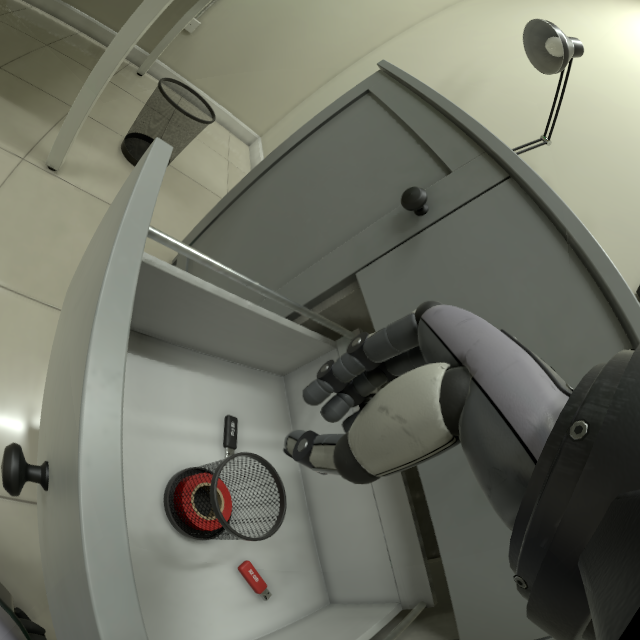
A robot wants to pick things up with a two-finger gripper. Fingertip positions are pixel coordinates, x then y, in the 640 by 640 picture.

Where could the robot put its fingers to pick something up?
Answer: [[223, 454], [243, 544]]

